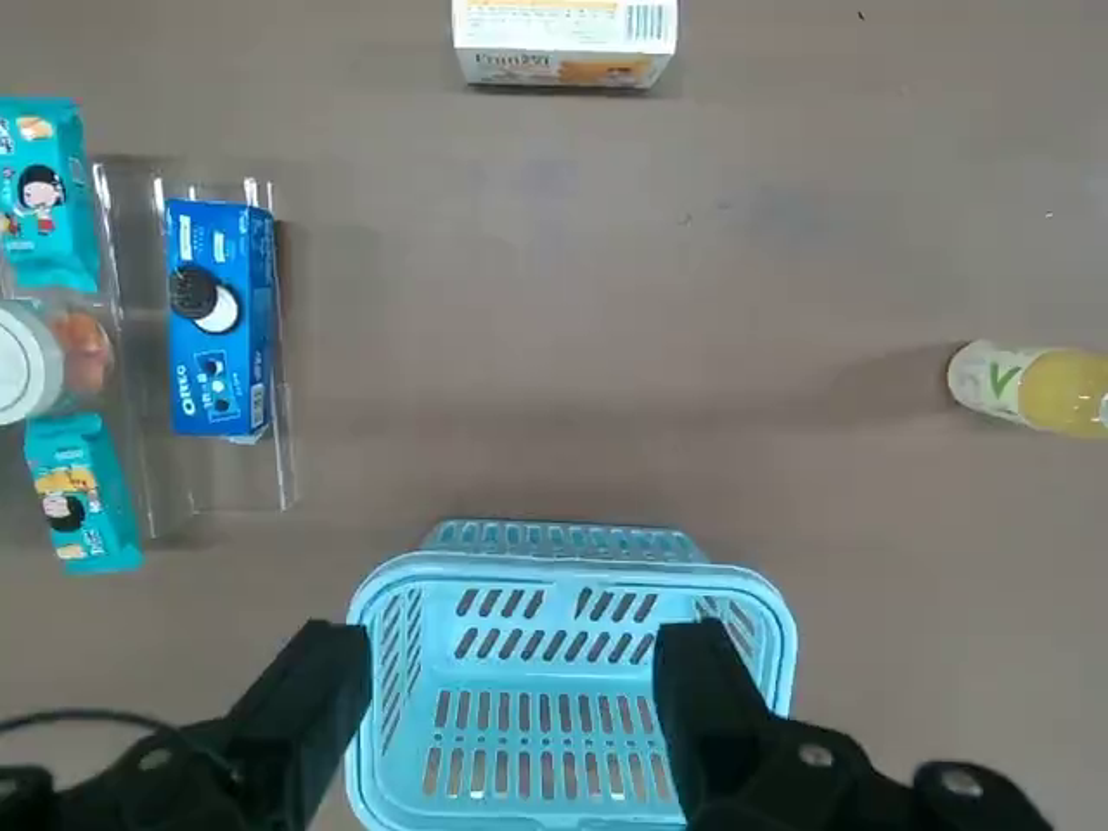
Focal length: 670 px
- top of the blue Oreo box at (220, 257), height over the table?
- 86 mm
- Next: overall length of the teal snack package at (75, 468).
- 118 mm
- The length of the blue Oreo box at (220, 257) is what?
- 175 mm
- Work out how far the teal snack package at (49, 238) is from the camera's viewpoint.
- 444 mm
